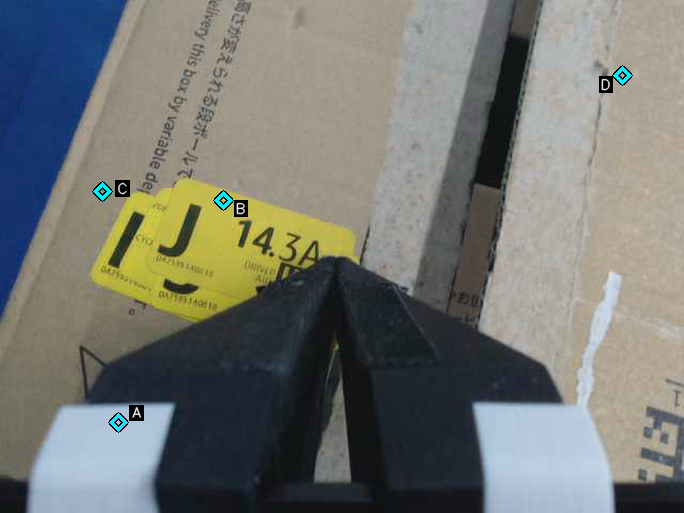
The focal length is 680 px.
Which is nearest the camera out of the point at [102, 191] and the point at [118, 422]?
The point at [118, 422]
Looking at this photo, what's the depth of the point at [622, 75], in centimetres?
21.7 cm
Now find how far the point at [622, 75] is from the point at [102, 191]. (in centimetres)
16.5 cm
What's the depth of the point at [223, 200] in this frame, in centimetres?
19.4 cm
